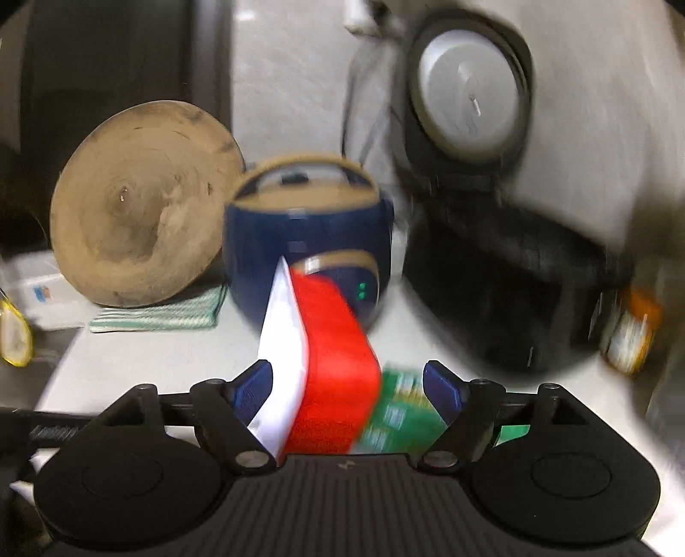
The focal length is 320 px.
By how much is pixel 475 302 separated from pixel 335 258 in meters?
0.15

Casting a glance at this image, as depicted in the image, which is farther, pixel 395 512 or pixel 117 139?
pixel 117 139

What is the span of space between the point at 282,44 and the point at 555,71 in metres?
0.48

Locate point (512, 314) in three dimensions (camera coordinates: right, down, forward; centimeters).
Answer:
(16.1, 2.4, 28.2)

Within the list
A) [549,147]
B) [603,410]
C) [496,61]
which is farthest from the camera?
[549,147]

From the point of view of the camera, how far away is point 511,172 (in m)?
0.48

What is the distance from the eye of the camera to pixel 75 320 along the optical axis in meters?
0.42

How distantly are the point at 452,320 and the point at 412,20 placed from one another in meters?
0.41

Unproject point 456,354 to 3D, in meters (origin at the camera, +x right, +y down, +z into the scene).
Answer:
(0.132, 0.079, 0.369)

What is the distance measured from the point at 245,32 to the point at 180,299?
0.45 meters

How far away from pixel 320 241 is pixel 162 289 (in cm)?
29.7

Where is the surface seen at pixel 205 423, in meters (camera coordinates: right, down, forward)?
(-0.034, 0.032, 0.067)

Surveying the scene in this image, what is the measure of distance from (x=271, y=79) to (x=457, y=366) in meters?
0.50

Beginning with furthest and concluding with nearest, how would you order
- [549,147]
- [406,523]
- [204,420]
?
[549,147]
[204,420]
[406,523]

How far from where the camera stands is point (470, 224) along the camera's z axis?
0.33 metres

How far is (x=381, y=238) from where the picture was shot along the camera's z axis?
36.5 centimetres

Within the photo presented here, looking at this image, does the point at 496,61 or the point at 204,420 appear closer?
the point at 204,420

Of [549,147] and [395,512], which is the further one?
[549,147]

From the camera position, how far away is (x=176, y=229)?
0.42 m

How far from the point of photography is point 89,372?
1.059 ft

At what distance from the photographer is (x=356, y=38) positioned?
1.317 ft

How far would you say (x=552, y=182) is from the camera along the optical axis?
1.580ft

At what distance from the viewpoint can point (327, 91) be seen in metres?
0.44
